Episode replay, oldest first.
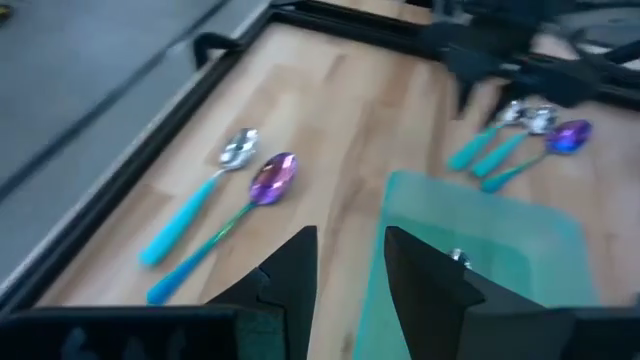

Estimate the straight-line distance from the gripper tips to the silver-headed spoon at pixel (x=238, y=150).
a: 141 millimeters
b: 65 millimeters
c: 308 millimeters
c
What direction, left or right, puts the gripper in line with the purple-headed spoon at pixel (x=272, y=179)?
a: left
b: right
a
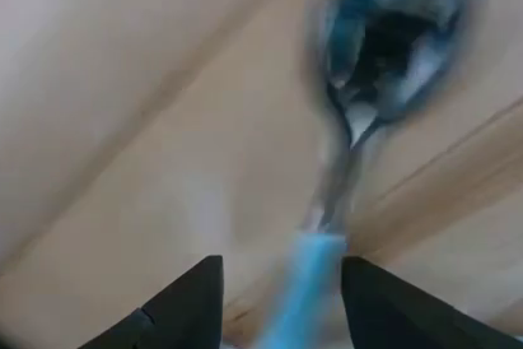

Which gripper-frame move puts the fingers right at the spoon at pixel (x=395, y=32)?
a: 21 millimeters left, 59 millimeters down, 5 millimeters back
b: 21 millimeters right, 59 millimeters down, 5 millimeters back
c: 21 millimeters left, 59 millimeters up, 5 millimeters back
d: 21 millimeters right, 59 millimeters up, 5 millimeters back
d
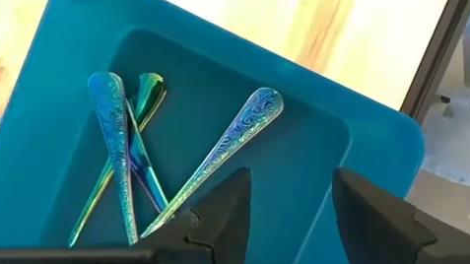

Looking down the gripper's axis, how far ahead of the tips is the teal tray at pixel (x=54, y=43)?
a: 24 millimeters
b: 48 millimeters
b
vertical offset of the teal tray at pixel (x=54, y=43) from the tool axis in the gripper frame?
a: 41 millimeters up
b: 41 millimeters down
a
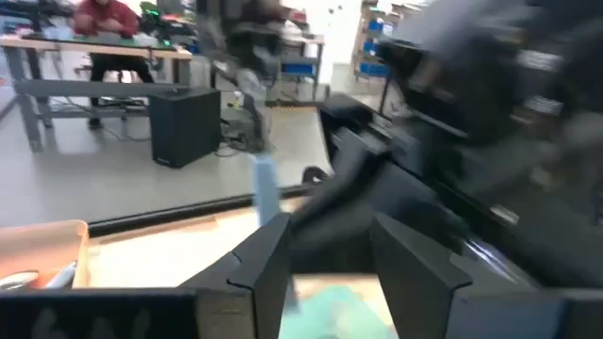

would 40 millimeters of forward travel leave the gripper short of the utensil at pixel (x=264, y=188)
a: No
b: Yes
a
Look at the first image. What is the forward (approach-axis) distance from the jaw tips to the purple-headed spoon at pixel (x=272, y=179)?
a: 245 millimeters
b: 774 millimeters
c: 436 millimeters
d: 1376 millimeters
a
